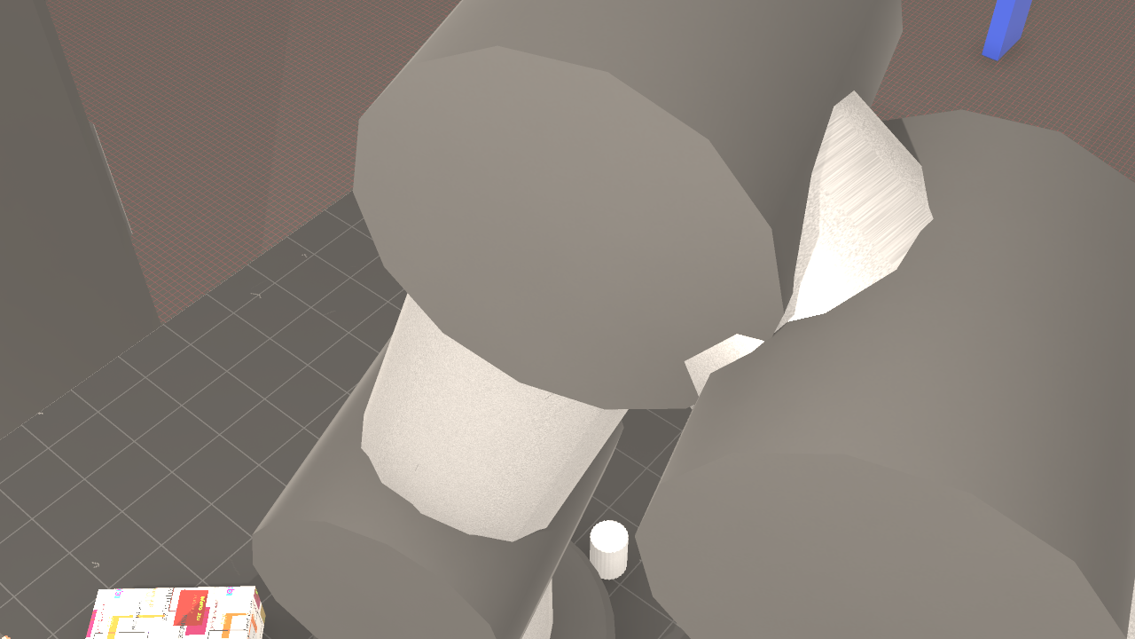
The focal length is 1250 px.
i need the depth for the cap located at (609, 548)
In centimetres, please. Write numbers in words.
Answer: Fifty-nine centimetres
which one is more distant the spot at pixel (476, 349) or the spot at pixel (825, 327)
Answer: The spot at pixel (476, 349)
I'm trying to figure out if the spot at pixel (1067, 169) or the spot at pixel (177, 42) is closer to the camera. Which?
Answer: The spot at pixel (1067, 169)
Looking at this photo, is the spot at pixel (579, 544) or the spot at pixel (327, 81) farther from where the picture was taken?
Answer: The spot at pixel (327, 81)
